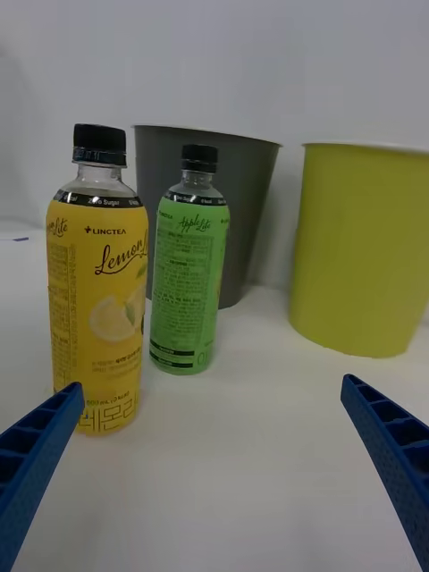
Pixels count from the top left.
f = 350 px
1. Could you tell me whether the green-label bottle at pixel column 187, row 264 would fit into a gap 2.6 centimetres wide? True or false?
False
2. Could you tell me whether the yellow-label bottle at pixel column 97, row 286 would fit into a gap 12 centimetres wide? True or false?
True
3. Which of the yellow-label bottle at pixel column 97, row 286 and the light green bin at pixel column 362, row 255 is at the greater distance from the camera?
The light green bin, I'd say.
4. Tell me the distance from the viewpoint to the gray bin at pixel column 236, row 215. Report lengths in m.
Estimated at 0.442 metres.
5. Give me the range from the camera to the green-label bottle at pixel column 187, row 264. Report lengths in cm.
The green-label bottle at pixel column 187, row 264 sits about 29.5 centimetres away.
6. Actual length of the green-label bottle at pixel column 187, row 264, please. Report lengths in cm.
Maybe 20.6 centimetres.
